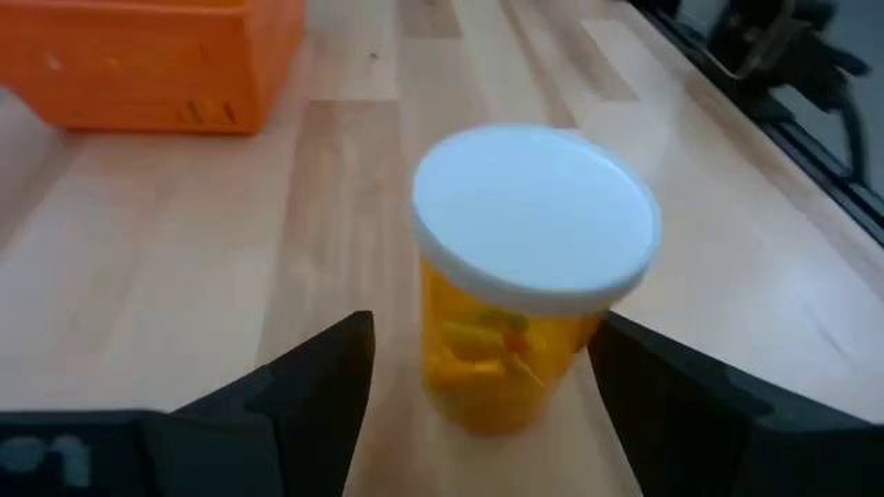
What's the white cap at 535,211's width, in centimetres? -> 4.0
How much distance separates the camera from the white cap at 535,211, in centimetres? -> 7.3
